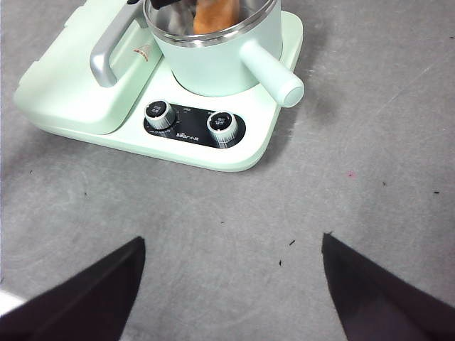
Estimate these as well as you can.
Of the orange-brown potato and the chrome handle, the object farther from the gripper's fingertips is the chrome handle.
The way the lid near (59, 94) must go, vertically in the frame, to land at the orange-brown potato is up.
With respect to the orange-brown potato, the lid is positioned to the left in the frame.
